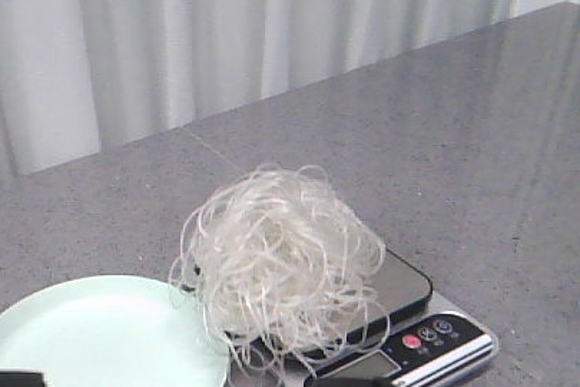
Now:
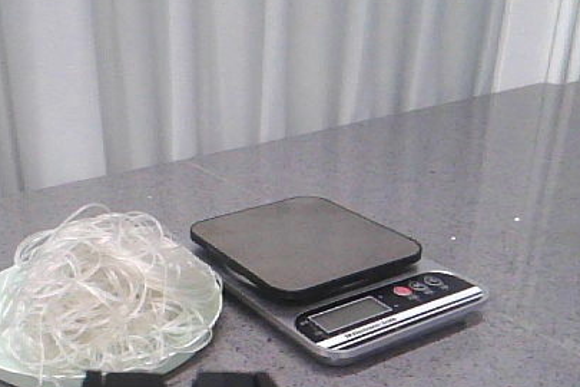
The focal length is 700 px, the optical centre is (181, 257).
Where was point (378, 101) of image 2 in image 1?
[389, 35]
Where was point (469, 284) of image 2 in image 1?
[479, 331]
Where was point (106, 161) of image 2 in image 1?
[100, 137]
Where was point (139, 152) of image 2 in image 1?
[134, 124]
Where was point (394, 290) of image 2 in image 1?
[403, 340]
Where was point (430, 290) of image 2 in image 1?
[440, 340]
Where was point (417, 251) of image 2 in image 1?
[427, 291]
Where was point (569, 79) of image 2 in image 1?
out of view
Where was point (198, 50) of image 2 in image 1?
[194, 6]
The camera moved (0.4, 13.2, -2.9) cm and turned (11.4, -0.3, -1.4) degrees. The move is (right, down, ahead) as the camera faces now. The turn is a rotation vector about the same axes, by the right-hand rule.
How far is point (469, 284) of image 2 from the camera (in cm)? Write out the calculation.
Same point in image 1: (479, 331)
Lens distortion: small
With the camera's turn undone = (479, 331) rotated by (-11.4, 0.3, 1.4) degrees = (493, 485)
Disparity in y = 485 - 284 = 201 px
Pixels from centre = 485 - 257 = 228 px
Depth = (focal length * move down - pixels from centre * move ahead) / disparity = (700 * 13.2 - 228 * (-2.9)) / 201 = (9240 - (-661.2)) / 201 = 9901.2 / 201 = 49.3 cm
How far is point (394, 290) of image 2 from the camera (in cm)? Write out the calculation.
Same point in image 1: (403, 340)
Lens distortion: small
With the camera's turn undone = (403, 340) rotated by (-11.4, 0.3, 1.4) degrees = (413, 493)
Disparity in y = 493 - 290 = 203 px
Pixels from centre = 493 - 257 = 236 px
Depth = (focal length * move down - pixels from centre * move ahead) / disparity = (700 * 13.2 - 236 * (-2.9)) / 203 = (9240 - (-684.4)) / 203 = 9924.4 / 203 = 48.9 cm
